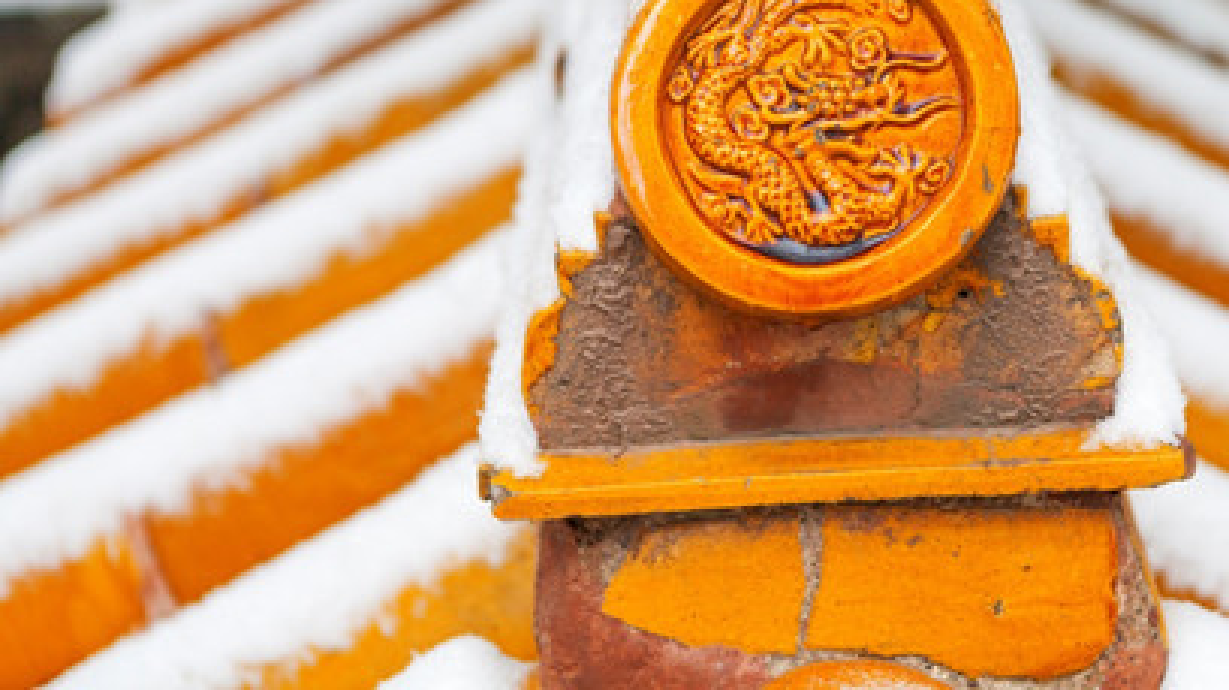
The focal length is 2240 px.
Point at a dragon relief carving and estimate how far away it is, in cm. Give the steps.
Position in the image: (814, 116)
Edge pixels: (694, 197), (935, 34)
Size in the image = √((935 - 694)² + (197 - 34)²) = 291 px
Real size ≈ 10.0 cm
Depth = focal length · real size / size in the image = 2240 · 10.0 / 291 = 77.0 cm
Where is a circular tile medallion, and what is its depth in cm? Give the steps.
Position in the image: (814, 119)
Edge pixels: (634, 212), (998, 22)
Size in the image = √((998 - 634)² + (212 - 22)²) = 411 px
Real size ≈ 14.1 cm
Depth = focal length · real size / size in the image = 2240 · 14.1 / 411 = 76.8 cm
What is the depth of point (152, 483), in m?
1.014
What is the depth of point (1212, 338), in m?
1.068
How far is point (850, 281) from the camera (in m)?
0.766
